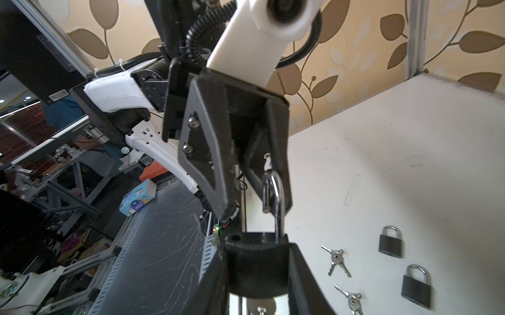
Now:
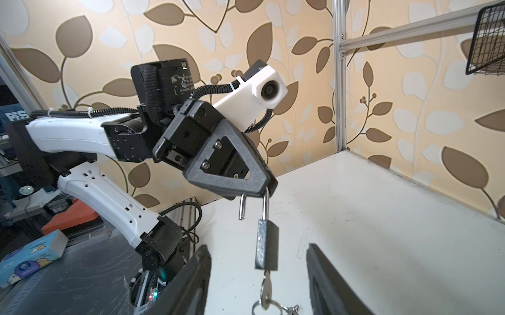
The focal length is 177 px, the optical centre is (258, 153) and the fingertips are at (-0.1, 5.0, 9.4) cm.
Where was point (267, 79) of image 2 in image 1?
out of view
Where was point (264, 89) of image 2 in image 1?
[273, 4]
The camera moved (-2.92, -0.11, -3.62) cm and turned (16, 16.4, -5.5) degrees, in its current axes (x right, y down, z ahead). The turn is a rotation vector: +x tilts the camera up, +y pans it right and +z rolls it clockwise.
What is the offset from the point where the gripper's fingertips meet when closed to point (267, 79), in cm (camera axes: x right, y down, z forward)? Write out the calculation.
In image 1: out of view, so can't triangulate
Estimated depth ≈ 18.3 cm
Right of the camera ≈ 0.9 cm
Down from the camera ≈ -7.1 cm
Offset = (right, down, depth) - fingertips = (0.9, -7.1, 18.3) - (-0.1, 5.0, 9.4) = (1.0, -12.1, 8.9) cm
Would the fingertips close on that exact spot? no
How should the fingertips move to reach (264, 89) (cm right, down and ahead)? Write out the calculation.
In image 1: (273, 4)
Lens distortion: small
Without the rotation = (273, 4) rotated by (-16, -16.4, 5.5) degrees = (233, 73)
Shift in x = 233 - 264 = -31 px
Pixels from centre = 233 - 258 = -25 px
Depth = (focal length × move right - pixels from centre × move ahead) / shift = (177 × (-2.92) - (-25) × (-3.62)) / (-31) = (-516.84 - 90.5) / (-31) = -607.34 / (-31) = 19.6 cm
Right of the camera ≈ 0.7 cm
Down from the camera ≈ -6.7 cm
Offset = (right, down, depth) - fingertips = (0.7, -6.7, 19.6) - (-0.1, 5.0, 9.4) = (0.8, -11.7, 10.2) cm
Would the fingertips close on that exact spot? no
